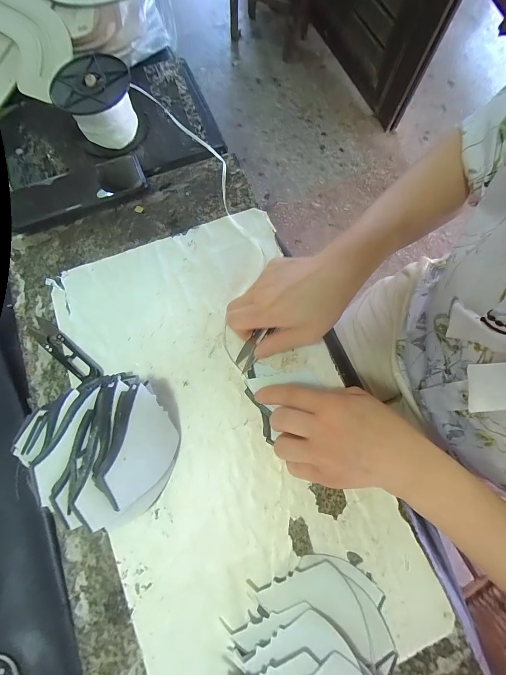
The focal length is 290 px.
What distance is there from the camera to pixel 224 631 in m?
0.245

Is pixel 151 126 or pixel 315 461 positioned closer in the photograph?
pixel 315 461

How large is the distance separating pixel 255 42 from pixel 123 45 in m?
1.886

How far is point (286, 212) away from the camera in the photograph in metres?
1.230

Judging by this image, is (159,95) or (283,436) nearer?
(283,436)

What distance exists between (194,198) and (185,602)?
41.7cm

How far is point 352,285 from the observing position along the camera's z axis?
0.842ft

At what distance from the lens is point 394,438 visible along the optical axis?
236 millimetres

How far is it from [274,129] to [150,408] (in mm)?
1647

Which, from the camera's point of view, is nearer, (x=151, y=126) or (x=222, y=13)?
(x=151, y=126)

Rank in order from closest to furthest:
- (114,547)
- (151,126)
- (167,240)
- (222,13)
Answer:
(114,547) < (167,240) < (151,126) < (222,13)

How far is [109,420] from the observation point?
0.247 meters

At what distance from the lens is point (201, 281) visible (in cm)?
33.4

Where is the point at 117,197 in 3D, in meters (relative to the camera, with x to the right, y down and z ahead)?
(-0.166, -0.171, 0.360)

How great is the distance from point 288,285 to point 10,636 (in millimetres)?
397

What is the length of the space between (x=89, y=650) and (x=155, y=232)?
0.400 m

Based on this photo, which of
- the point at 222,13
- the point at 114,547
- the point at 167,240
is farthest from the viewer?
the point at 222,13

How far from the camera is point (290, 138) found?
143.3 centimetres

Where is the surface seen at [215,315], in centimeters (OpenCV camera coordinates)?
(-4.1, -2.4, 32.1)

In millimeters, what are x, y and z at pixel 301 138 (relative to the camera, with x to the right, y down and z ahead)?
(235, -971, 1435)

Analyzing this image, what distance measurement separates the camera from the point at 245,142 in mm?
1376

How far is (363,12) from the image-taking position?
1.471 meters

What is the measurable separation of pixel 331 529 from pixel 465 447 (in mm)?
149
